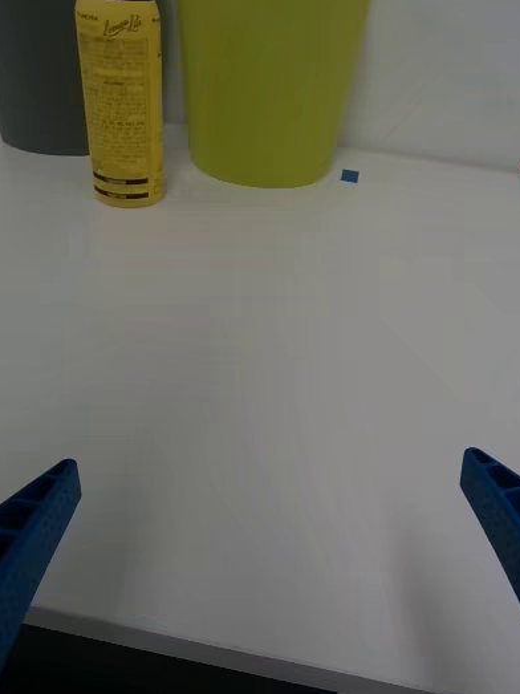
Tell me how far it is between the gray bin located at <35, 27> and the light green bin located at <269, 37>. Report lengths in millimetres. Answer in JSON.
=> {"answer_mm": 219}
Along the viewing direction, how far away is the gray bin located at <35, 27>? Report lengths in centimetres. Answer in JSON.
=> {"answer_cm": 46.2}
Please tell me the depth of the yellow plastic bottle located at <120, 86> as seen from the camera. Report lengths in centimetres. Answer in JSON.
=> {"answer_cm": 39.6}
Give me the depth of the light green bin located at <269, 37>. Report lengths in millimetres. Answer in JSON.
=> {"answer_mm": 429}
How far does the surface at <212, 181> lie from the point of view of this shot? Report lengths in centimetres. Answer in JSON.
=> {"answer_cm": 53.2}
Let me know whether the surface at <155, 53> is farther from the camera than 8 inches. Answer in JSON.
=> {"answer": true}
